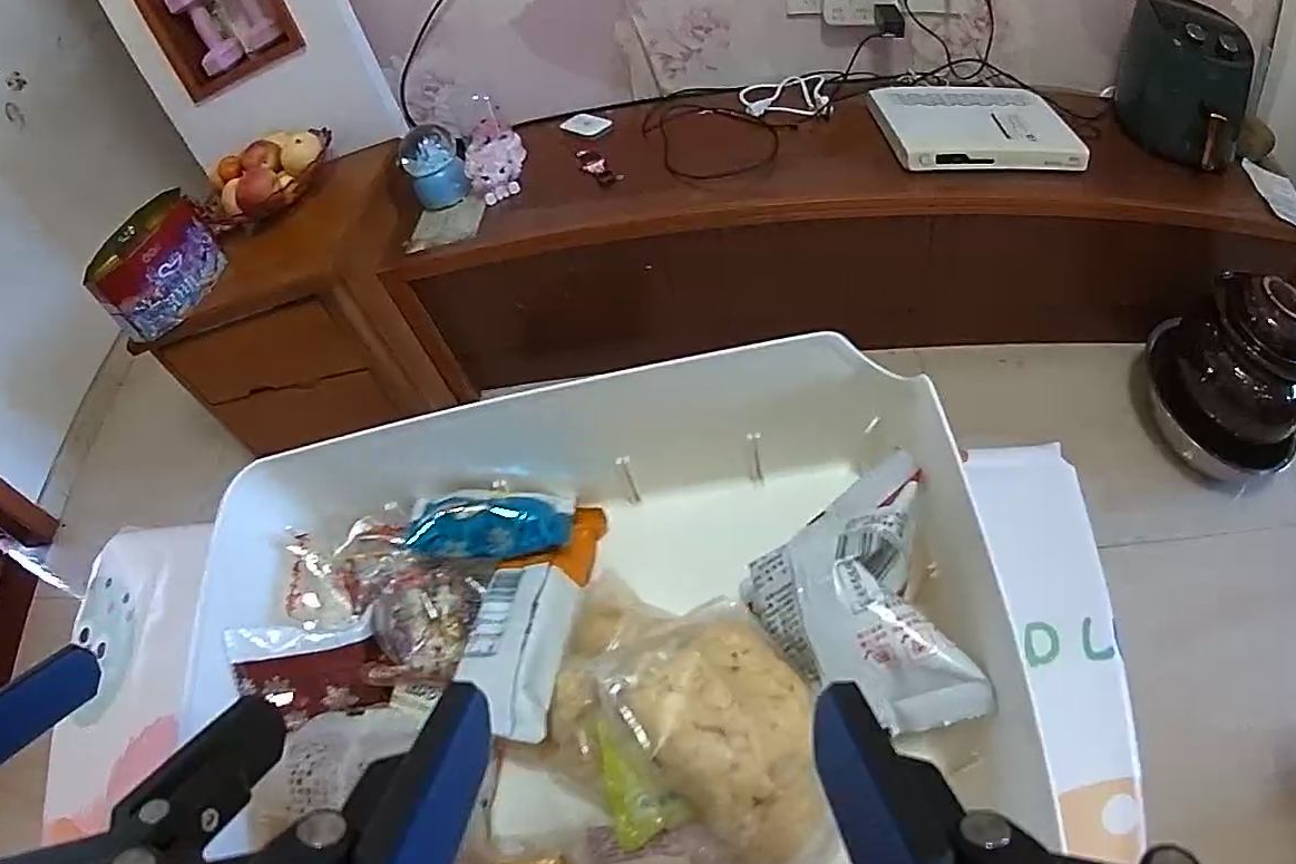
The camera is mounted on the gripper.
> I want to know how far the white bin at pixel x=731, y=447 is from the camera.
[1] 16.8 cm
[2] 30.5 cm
[2] 30.5 cm
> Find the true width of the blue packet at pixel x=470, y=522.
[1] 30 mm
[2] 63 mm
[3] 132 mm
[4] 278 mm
[1] 30 mm
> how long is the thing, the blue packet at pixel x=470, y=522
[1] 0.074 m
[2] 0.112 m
[1] 0.074 m
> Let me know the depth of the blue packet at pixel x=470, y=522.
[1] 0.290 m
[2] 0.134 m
[1] 0.290 m
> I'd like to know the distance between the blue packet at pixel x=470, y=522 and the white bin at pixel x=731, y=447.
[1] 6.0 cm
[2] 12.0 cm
[2] 12.0 cm
